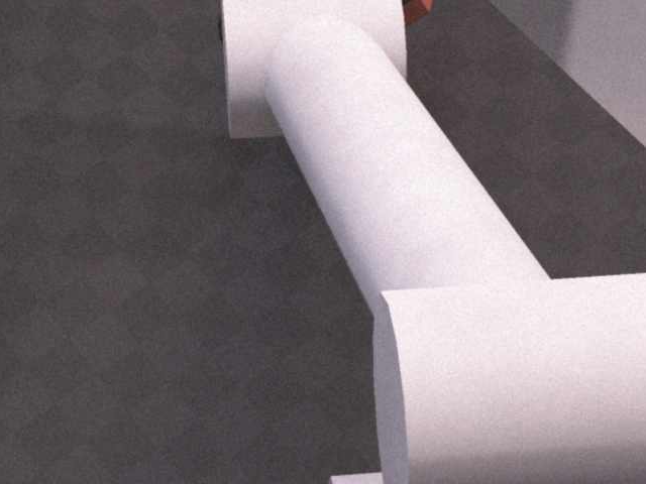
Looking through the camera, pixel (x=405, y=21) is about 35.1 in away.
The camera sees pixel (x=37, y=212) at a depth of 38.2 in.
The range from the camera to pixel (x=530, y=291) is 16.7 in.
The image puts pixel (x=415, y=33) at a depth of 41.5 in.
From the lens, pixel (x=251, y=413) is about 35.7 in away.
